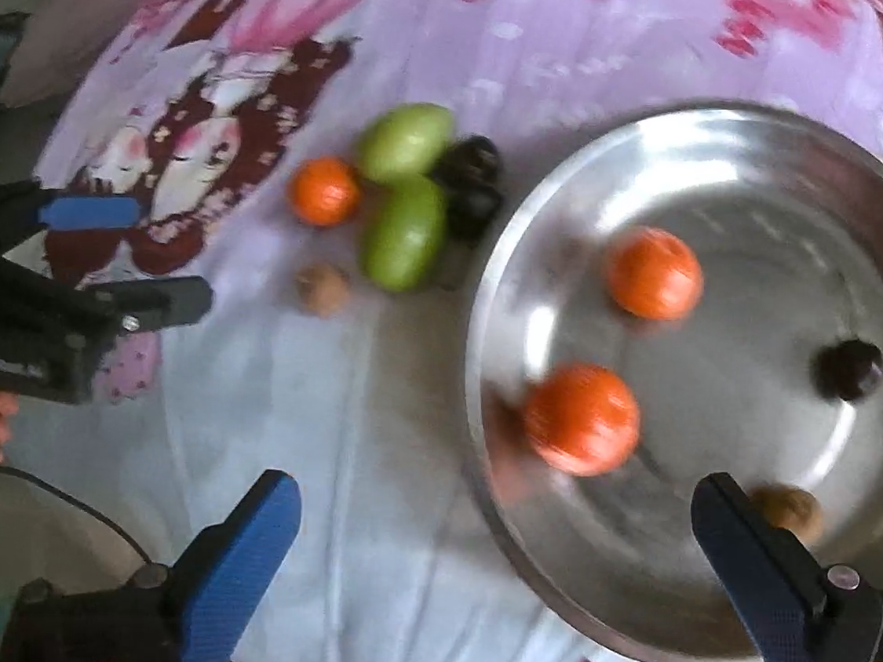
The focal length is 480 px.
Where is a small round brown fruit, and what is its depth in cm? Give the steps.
Position in the image: (323, 289)
Edges: (322, 263), (322, 317)
Size in pixels = 317 - 263 = 54 px
True size ≈ 2.5 cm
Depth = focal length · true size / size in pixels = 480 · 2.5 / 54 = 22.2 cm
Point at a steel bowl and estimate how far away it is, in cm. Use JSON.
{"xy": [816, 247], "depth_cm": 18.7}
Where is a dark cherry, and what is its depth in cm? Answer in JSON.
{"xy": [846, 368], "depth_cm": 16.0}
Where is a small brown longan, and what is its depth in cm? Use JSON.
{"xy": [794, 509], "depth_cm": 14.8}
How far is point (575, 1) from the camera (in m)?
0.246
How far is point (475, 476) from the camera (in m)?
0.167
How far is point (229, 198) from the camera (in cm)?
26.5
